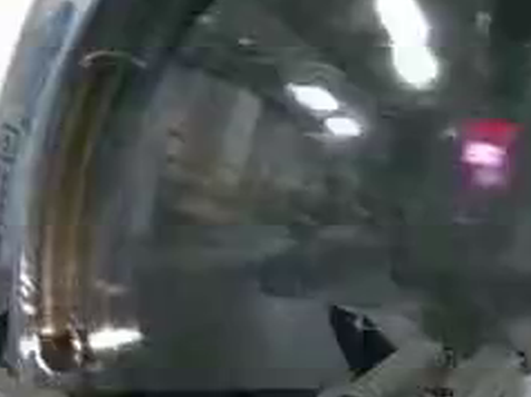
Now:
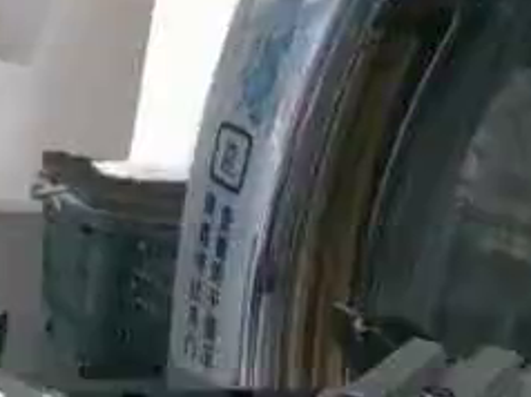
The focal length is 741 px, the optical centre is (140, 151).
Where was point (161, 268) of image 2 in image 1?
out of view
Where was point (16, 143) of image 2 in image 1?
out of view
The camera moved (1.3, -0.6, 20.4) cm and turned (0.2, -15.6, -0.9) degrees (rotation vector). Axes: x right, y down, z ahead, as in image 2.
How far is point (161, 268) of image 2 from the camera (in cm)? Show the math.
Same point in image 1: out of view, so can't triangulate
Estimated depth: about 138.1 cm
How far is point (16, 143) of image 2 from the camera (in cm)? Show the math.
Same point in image 1: out of view, so can't triangulate
Estimated depth: about 309.9 cm
